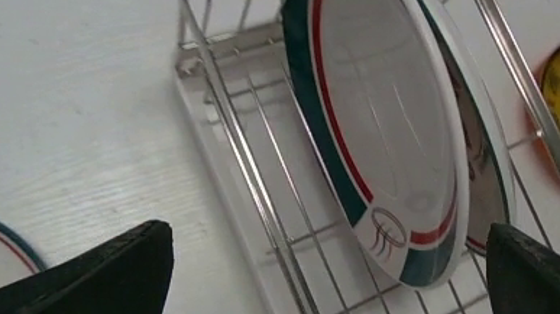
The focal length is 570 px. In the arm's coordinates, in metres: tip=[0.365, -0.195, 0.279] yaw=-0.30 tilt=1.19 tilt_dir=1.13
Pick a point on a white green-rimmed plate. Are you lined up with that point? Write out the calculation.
White green-rimmed plate: pixel (488, 152)
Going straight down, the gripper lands at: (215, 297)
Gap right in the image ≈ 0.080 m
Gap up in the image ≈ 0.045 m
Image right, in the arm's axes = (cos(yaw), sin(yaw)) = (cos(-0.30), sin(-0.30)) = (0.955, -0.296)
Image up, in the arm's axes = (-sin(yaw), cos(yaw)) = (0.296, 0.955)
Move = gap right × image right + gap up × image up = 0.080 × (0.955, -0.296) + 0.045 × (0.296, 0.955) = (0.090, 0.019) m
Goal = tip + move = (0.365, -0.195) + (0.090, 0.019) = (0.455, -0.176) m
Length of the move = √(0.090² + 0.019²) = 0.092 m
Lined up (within 0.02 m)? 0.092 ≥ 0.02, so no
